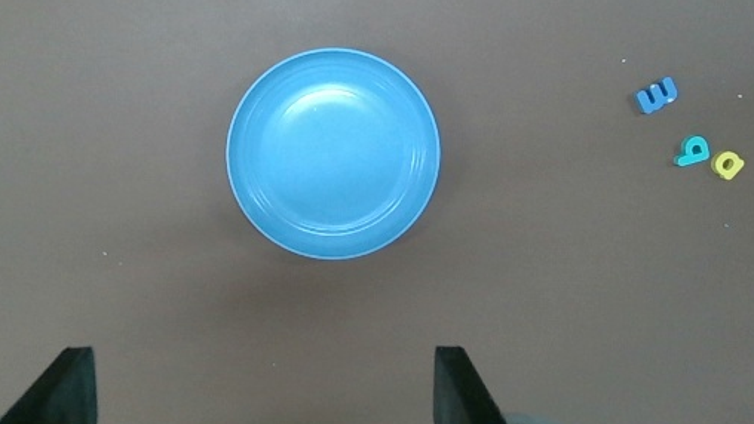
the blue plate near (x=331, y=153) forward separation from the gripper tips along the tool axis (meters) = 0.39
in-plane offset from the tool axis to the blue plate near (x=331, y=153) (meters; count right and down as positive) = [0.04, -0.02]
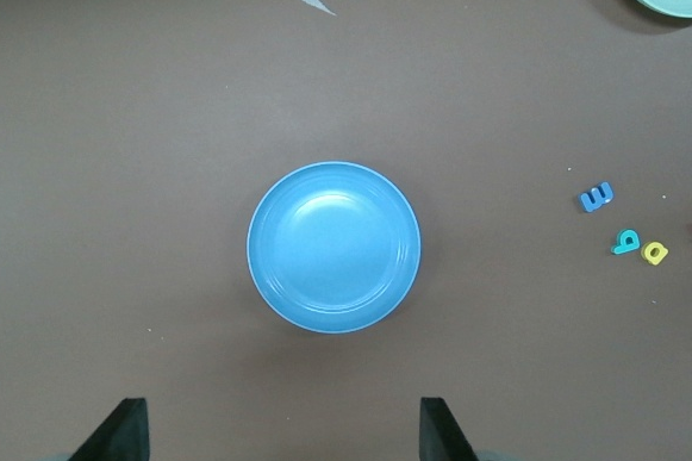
the blue plate near (x=334, y=245) forward separation from the gripper tips along the tool axis (meters) = 0.38
in-plane offset from the tool axis to the blue plate near (x=334, y=245) (meters; use signs: + is right and down) = [0.03, -0.01]
